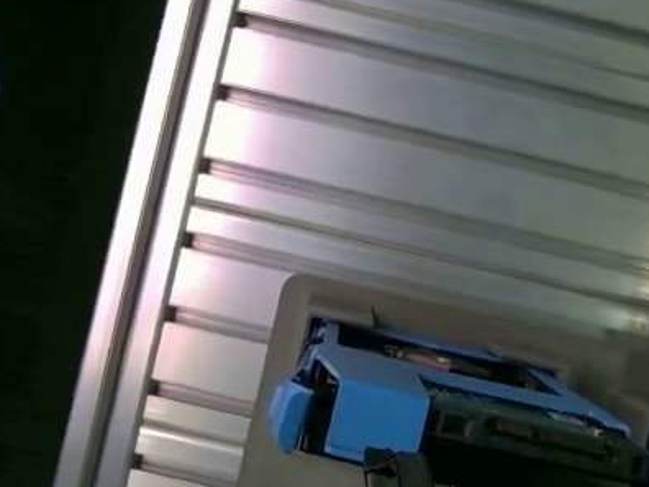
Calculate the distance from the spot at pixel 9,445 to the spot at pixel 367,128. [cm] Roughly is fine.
Roughly 106 centimetres in a straight line.
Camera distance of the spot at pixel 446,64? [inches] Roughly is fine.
Roughly 13 inches.
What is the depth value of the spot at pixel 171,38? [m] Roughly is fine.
It's roughly 0.34 metres from the lens.
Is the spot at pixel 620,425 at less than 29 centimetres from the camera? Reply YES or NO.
YES.
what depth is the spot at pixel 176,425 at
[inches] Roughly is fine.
Estimated at 14 inches.
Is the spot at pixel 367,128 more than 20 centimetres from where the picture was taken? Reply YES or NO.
YES.
